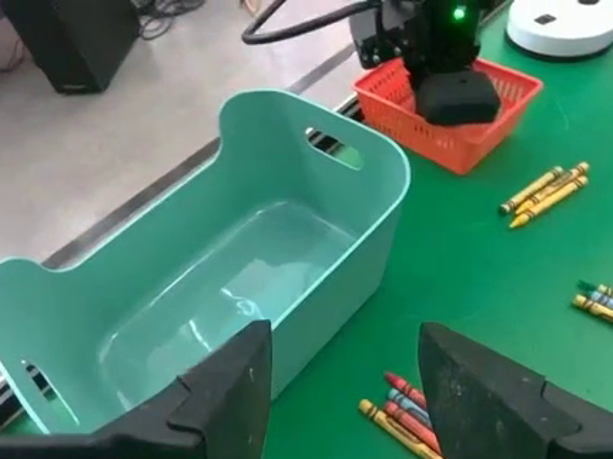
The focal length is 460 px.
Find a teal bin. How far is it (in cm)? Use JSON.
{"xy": [258, 244], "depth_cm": 43.4}
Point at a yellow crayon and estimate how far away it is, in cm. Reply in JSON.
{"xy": [596, 308], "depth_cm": 34.9}
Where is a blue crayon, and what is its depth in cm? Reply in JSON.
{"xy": [397, 396], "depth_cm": 33.3}
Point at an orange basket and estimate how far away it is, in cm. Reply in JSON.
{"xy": [454, 147], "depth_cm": 43.0}
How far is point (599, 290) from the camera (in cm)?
35.8
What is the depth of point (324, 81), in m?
2.066
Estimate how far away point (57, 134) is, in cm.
211.3
